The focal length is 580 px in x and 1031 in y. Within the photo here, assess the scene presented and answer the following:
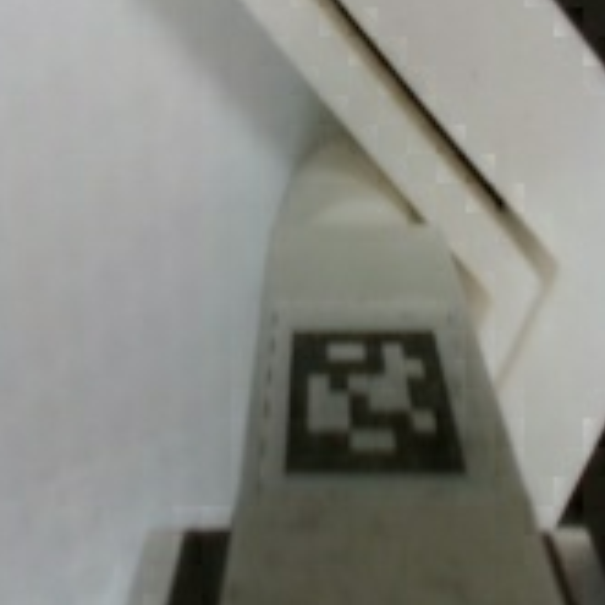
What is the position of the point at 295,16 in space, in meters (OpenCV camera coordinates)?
(-0.001, -0.027, 0.096)

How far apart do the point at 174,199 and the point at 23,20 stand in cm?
3.6

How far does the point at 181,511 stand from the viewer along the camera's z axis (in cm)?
14.7

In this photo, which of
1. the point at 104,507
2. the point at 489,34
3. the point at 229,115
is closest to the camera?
the point at 489,34

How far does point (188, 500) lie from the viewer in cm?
14.7

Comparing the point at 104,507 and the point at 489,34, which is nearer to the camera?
the point at 489,34

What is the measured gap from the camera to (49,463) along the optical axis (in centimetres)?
14.4

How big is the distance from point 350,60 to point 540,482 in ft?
0.201

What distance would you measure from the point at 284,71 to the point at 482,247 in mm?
47

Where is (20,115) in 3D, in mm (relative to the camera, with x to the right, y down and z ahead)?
(-60, -23, 126)

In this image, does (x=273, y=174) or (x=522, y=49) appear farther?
(x=273, y=174)

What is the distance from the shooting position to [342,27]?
9.8 centimetres

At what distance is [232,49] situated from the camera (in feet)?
0.404

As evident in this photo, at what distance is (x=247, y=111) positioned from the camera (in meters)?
0.126

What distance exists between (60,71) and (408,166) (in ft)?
0.245

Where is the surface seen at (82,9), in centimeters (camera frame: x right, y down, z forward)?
(-4.6, -3.4, 12.1)

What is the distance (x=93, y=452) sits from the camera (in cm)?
14.4

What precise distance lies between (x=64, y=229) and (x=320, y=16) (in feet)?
0.226

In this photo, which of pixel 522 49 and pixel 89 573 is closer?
pixel 522 49

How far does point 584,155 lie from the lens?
0.102 m

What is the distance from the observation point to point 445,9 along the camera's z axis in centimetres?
9.6

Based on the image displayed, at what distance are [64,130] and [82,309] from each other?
24 mm

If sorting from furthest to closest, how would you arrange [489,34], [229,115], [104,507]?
[104,507]
[229,115]
[489,34]
